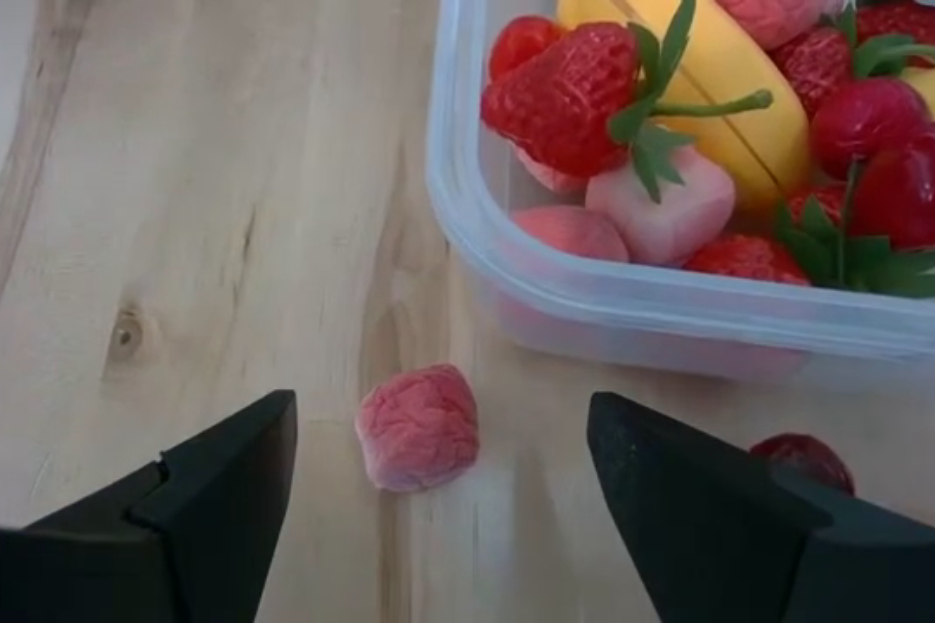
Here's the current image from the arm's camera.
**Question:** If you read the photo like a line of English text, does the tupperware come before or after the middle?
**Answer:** after

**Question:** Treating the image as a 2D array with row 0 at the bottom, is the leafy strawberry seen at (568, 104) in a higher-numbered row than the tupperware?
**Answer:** yes

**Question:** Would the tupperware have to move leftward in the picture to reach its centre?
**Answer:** yes

